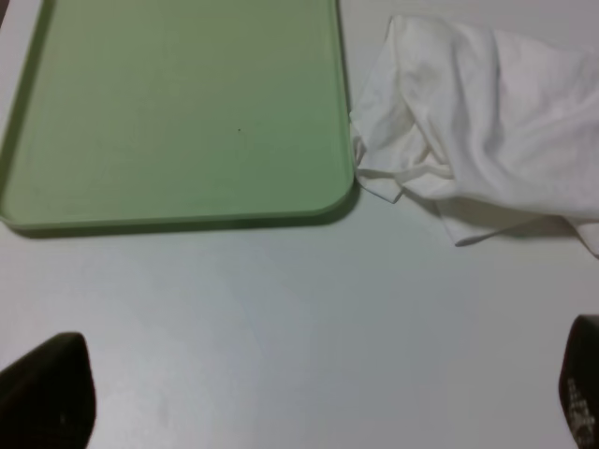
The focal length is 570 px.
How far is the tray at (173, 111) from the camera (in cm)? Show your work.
True span ≈ 23.7 cm
Opposite edges: (11, 115), (346, 115)
Span in the image = 346 − 11 = 335 px
Depth = focal length × true span ÷ span in the image = 570 × 23.7 ÷ 335 = 40.3 cm
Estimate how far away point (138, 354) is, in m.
0.112
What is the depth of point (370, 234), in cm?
36.9
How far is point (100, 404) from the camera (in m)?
0.095
